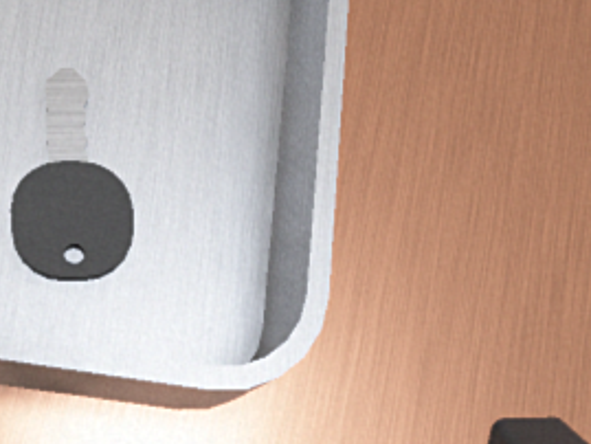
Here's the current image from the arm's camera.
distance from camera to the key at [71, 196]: 5.6 in.
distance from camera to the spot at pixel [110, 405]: 5.4 in.
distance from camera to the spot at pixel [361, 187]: 6.8 in.
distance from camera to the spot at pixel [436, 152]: 7.1 in.
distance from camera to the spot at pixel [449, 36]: 7.6 in.
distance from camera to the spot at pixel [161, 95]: 6.3 in.
